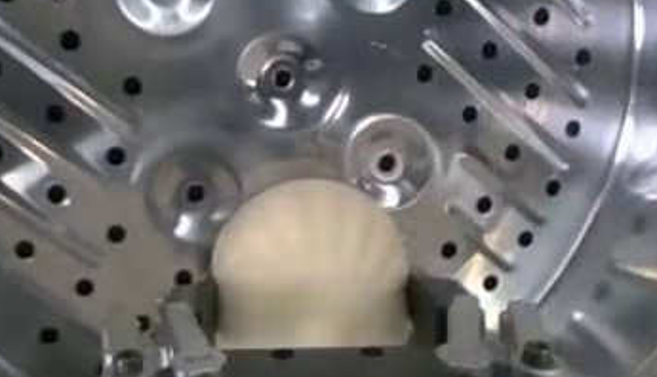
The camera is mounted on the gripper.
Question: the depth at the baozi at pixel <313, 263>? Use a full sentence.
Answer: From the lens, the baozi at pixel <313, 263> is about 8 inches away.

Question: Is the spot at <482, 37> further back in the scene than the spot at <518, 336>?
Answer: yes

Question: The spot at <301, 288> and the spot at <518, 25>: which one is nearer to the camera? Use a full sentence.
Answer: Between the spot at <301, 288> and the spot at <518, 25>, the lens is nearest to the spot at <301, 288>.

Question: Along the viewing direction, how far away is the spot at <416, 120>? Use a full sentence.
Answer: Measured from the camera, the spot at <416, 120> is 9 inches away.

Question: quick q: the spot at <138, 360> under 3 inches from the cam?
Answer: no

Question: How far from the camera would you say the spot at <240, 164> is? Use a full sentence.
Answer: From the look of it, the spot at <240, 164> is 9 inches from the camera.

